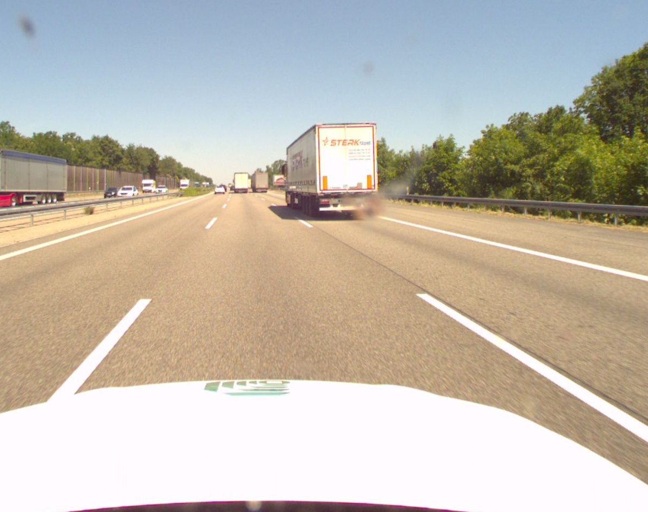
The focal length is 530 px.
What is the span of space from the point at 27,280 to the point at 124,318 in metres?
3.45

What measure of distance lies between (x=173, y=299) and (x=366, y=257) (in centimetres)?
515

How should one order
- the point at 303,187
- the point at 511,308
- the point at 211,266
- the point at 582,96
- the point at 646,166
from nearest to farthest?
1. the point at 511,308
2. the point at 211,266
3. the point at 646,166
4. the point at 303,187
5. the point at 582,96

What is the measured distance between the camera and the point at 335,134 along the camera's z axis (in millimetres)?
20879

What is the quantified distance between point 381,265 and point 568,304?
361 centimetres

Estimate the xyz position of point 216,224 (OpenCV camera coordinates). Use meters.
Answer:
(-4.20, -1.19, 19.87)

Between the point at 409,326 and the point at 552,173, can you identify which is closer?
the point at 409,326

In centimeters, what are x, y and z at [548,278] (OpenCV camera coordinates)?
(340, 28, 906)

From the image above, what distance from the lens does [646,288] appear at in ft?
27.5

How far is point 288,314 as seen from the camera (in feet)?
20.6

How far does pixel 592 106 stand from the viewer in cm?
6442

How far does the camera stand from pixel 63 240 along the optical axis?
45.9 ft

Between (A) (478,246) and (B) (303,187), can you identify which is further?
(B) (303,187)

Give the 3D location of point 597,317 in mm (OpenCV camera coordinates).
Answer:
(2931, 615, 6554)

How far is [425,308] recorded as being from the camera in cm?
671

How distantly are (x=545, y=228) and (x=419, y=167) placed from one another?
29.9 meters

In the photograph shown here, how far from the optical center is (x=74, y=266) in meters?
9.48

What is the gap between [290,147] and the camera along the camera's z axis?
33634 millimetres

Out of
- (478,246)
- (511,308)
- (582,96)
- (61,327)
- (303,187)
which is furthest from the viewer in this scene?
(582,96)

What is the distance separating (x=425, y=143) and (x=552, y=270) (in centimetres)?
4233

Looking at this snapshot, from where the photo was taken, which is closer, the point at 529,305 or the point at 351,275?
the point at 529,305

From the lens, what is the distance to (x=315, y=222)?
823 inches

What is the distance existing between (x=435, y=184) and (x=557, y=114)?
45941 millimetres
